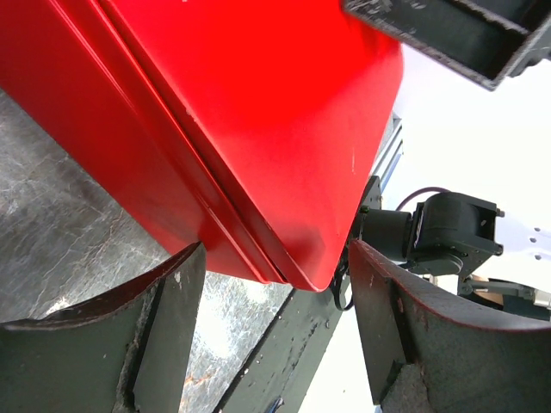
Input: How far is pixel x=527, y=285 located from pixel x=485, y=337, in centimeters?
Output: approx 38 centimeters
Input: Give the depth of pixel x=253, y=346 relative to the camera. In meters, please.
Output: Its depth is about 0.26 meters.
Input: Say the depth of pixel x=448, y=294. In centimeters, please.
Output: It's about 9 centimeters away.
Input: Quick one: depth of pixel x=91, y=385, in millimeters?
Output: I'd say 61 millimeters.
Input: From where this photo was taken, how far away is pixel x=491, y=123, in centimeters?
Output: It's about 57 centimeters away.
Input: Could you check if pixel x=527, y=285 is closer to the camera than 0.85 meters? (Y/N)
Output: Y
